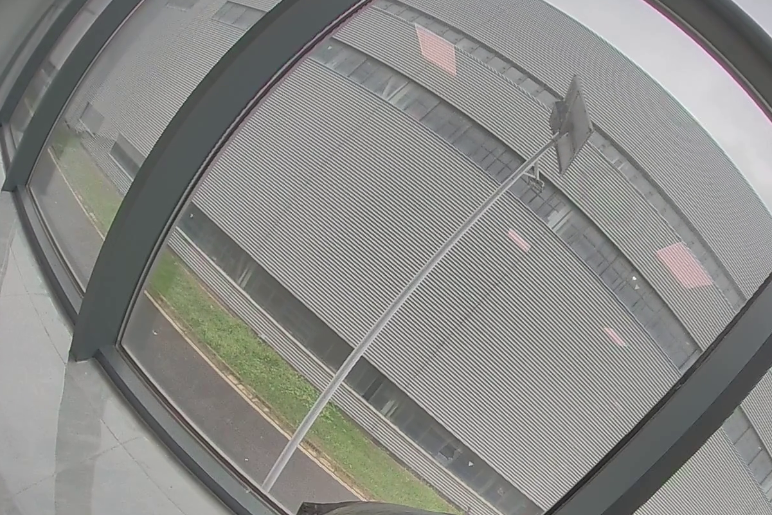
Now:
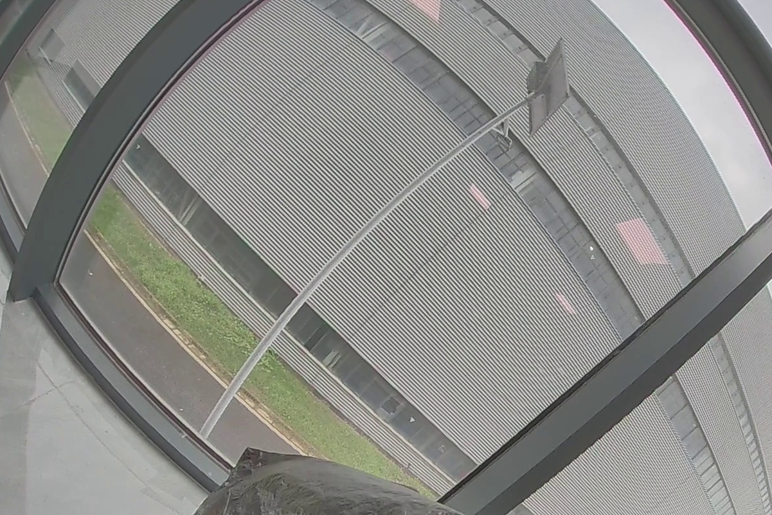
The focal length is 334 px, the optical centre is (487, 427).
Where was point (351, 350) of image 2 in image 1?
[408, 398]
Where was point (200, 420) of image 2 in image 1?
[264, 472]
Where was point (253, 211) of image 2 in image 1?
[305, 272]
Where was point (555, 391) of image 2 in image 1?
[613, 427]
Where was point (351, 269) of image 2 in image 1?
[403, 321]
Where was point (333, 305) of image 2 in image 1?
[388, 356]
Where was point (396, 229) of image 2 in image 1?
[443, 280]
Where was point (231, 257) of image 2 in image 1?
[288, 316]
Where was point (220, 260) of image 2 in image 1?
[277, 320]
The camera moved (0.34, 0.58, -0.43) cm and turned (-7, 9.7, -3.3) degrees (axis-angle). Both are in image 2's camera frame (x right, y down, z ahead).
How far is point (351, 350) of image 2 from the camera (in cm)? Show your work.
Same point in image 1: (408, 398)
Lens distortion: small
With the camera's turn undone = (408, 398) rotated by (7, -9.7, 3.3) degrees = (346, 347)
Parallax in x = 346 - 351 = -5 px, too small to triangulate
Estimated depth ≈ 76.2 cm
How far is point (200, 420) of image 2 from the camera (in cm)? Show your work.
Same point in image 1: (264, 472)
Lens distortion: too large to triangulate
Estimated depth ≈ 77.5 cm
